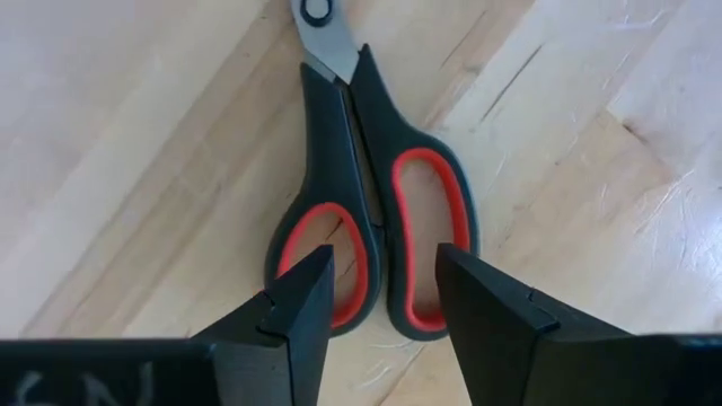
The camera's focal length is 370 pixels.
### side-to-side offset of the red-handled scissors seen at x=333, y=164 from fingertips
Answer in m.
Left by 0.019 m.

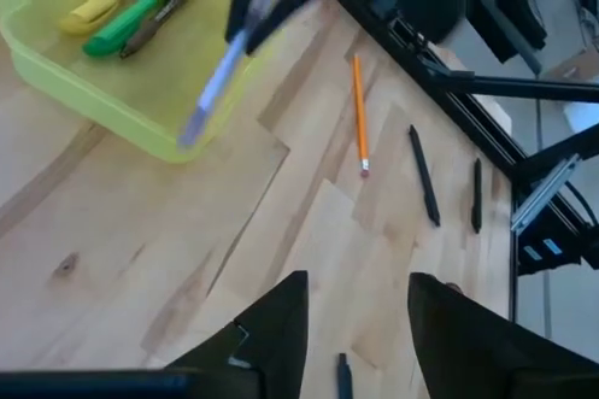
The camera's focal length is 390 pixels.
### side-to-side offset of the box seen at x=117, y=84 from fingertips
Answer in m.
Left by 0.167 m.

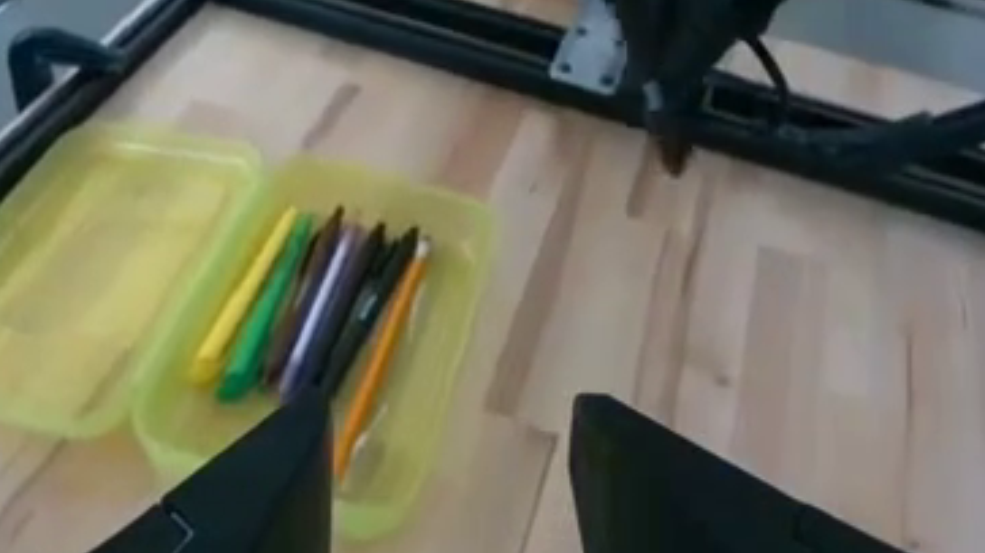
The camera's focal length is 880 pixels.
### side-to-side offset of the box seen at x=196, y=321 from fingertips
Answer in m.
Left by 0.108 m.

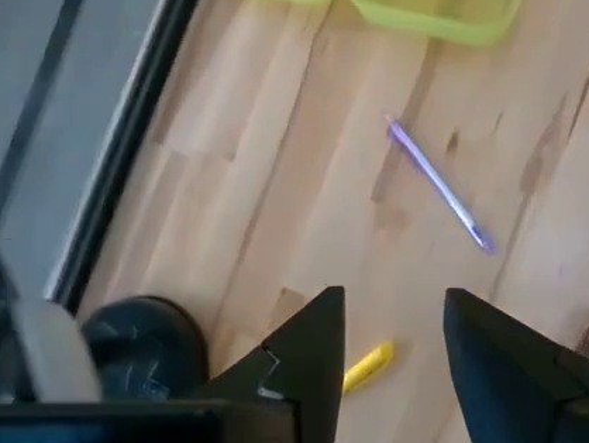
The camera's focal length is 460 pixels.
### side-to-side offset of the black round stand seen at x=141, y=339 from fingertips
Answer in m.
Left by 0.192 m.

